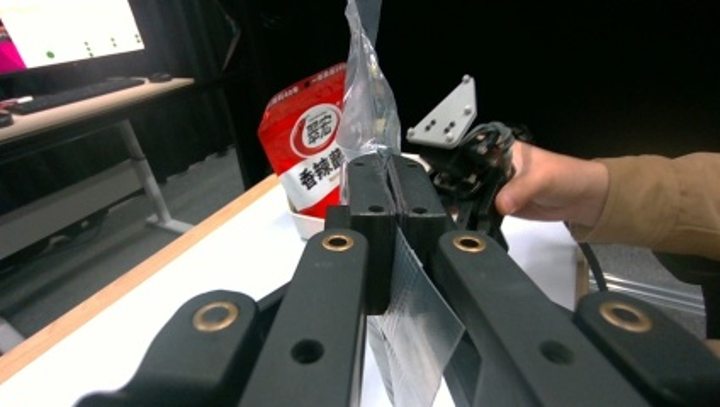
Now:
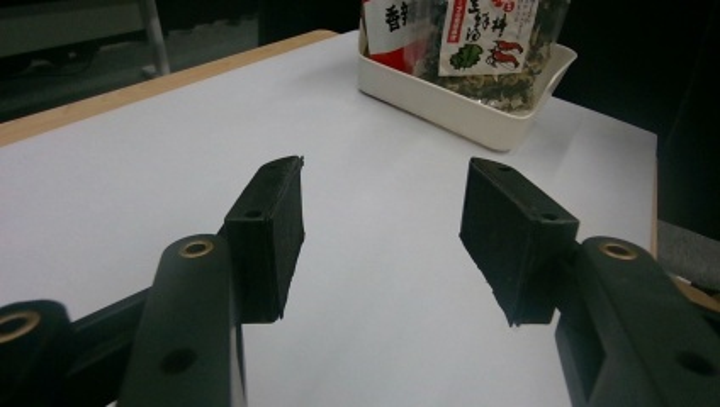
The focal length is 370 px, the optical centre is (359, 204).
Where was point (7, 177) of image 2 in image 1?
out of view
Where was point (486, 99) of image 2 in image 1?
hidden
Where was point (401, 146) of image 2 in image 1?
hidden
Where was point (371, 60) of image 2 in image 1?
[300, 215]
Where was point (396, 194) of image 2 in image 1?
hidden
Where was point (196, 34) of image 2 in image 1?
[191, 174]
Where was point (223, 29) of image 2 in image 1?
[214, 163]
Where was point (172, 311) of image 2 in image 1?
on the gripper
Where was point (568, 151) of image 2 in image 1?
hidden
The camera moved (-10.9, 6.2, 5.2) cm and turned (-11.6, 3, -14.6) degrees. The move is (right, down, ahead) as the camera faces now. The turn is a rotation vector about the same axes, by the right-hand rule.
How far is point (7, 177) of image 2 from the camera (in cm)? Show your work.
In image 1: out of view, so can't triangulate
Estimated depth ≈ 28.8 cm
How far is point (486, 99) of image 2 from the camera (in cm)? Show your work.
In image 1: hidden, so can't triangulate
Estimated depth ≈ 42.7 cm
